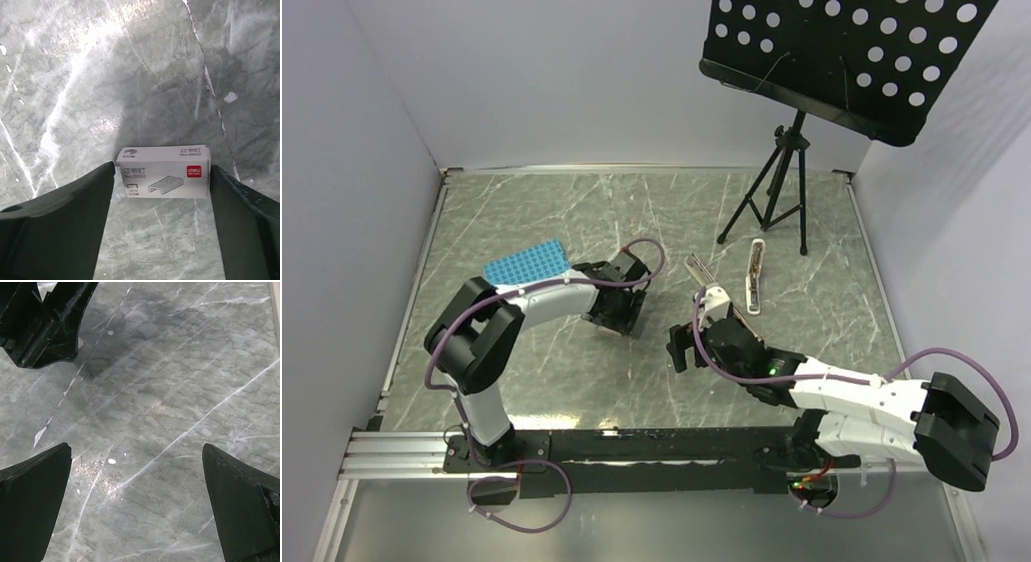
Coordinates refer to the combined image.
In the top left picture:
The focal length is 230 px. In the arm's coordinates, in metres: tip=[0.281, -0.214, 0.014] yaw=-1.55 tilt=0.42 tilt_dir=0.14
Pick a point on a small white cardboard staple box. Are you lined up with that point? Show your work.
Small white cardboard staple box: pixel (163, 154)
Going straight down, the gripper lands at: (161, 168)
Offset right in the image ≈ 0.002 m
Offset up in the image ≈ 0.015 m
Image right, in the arm's axes = (cos(yaw), sin(yaw)) = (cos(-1.55), sin(-1.55)) = (0.021, -1.000)
Image up, in the arm's axes = (-sin(yaw), cos(yaw)) = (1.000, 0.021)
Move = offset right × image right + offset up × image up = 0.002 × (0.021, -1.000) + 0.015 × (1.000, 0.021) = (0.015, -0.002) m
Goal = tip + move = (0.281, -0.214) + (0.015, -0.002) = (0.296, -0.216) m
Length of the move = √(0.015² + (-0.002)²) = 0.015 m
Lined up (within 0.02 m)? 0.015 < 0.02, so yes
